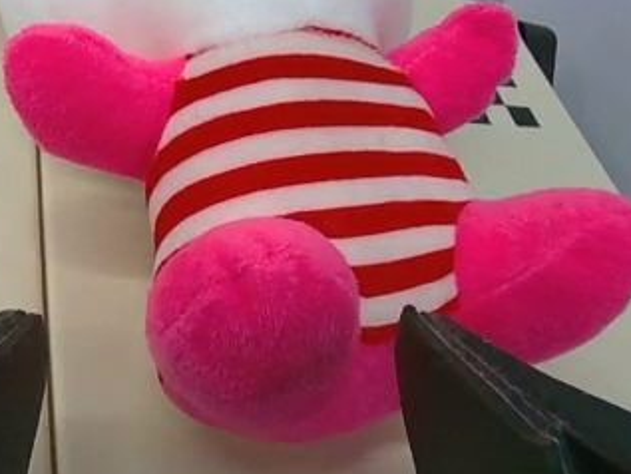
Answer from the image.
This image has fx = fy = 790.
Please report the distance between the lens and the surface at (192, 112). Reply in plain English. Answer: The image puts the surface at (192, 112) at a depth of 17.1 centimeters.
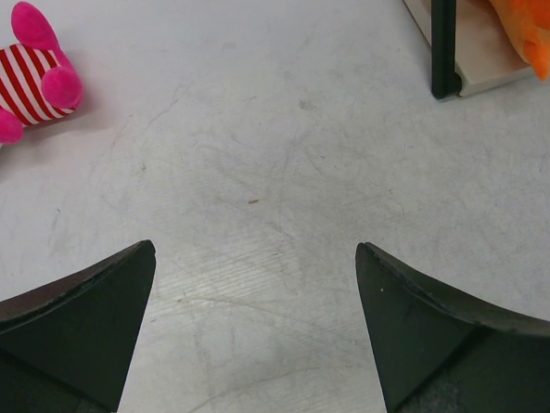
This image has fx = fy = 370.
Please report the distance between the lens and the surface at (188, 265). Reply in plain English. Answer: The image puts the surface at (188, 265) at a depth of 36.0 centimeters.
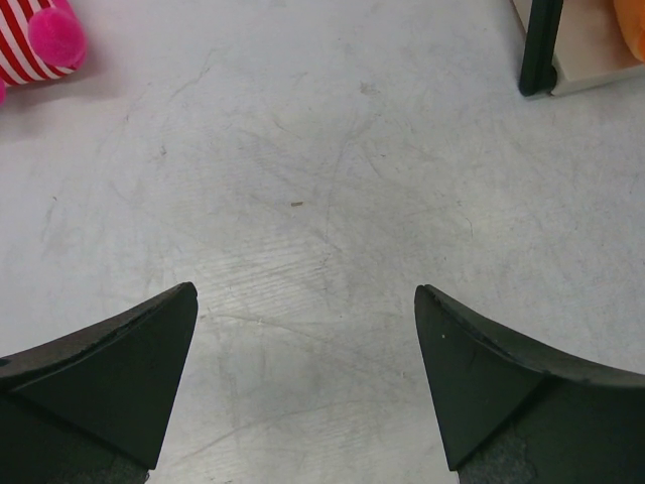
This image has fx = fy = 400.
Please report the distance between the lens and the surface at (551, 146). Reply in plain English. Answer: The image puts the surface at (551, 146) at a depth of 37.8 centimeters.
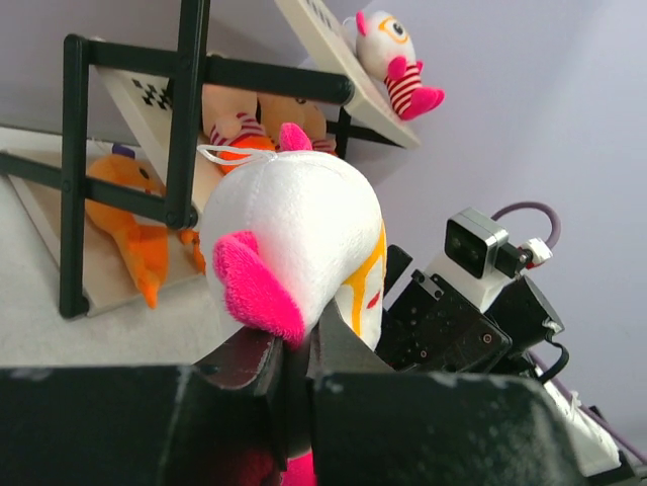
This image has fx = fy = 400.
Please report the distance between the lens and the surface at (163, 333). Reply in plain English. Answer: The image puts the surface at (163, 333) at a depth of 58.5 centimeters.
